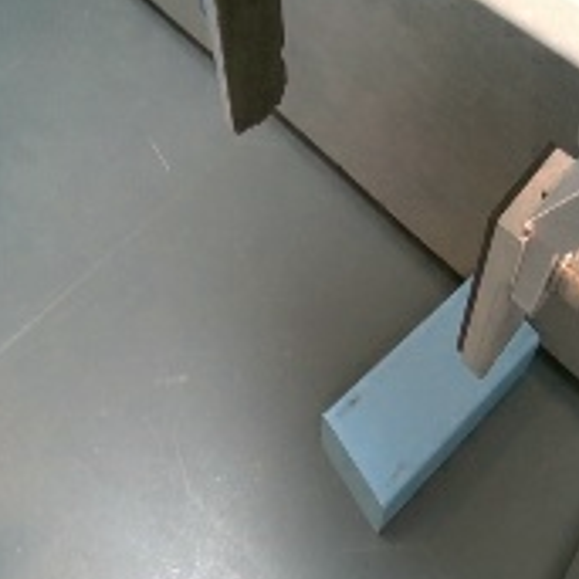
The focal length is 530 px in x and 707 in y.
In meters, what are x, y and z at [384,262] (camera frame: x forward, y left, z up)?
(0.295, -0.054, 0.011)

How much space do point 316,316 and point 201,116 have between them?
5.52 inches

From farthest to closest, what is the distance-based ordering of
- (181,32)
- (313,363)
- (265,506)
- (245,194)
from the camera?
(181,32), (245,194), (313,363), (265,506)

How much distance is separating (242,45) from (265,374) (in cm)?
14.0

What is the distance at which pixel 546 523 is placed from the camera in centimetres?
22.6

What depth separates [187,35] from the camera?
0.395 metres

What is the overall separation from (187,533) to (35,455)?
7.8cm

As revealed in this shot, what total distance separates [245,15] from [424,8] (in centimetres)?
16.9

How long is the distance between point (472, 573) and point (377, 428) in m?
0.062

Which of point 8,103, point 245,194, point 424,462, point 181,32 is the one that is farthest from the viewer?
point 181,32

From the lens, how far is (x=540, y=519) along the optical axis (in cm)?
22.7

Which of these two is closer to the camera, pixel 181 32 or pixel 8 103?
pixel 8 103

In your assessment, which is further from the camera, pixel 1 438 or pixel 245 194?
pixel 245 194

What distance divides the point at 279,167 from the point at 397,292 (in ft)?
0.323

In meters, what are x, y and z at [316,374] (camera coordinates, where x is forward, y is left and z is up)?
(0.264, -0.014, -0.032)

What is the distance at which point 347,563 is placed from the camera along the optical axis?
0.223 metres

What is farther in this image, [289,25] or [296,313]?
[289,25]

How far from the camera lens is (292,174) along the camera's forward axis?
327 millimetres

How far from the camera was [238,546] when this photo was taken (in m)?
0.228

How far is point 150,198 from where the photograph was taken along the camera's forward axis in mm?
322

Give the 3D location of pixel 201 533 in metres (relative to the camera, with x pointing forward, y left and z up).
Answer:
(0.231, 0.038, -0.080)

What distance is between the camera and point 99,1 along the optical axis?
416 millimetres

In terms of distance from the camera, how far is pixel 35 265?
0.302 meters
